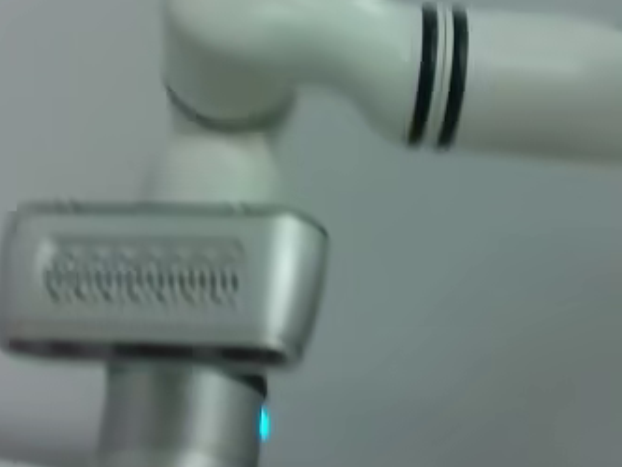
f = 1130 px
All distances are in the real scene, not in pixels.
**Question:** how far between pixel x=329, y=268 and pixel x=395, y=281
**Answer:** 4.9 centimetres

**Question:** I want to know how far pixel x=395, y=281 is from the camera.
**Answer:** 83.0 centimetres

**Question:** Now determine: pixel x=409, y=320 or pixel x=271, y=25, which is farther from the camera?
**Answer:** pixel x=409, y=320

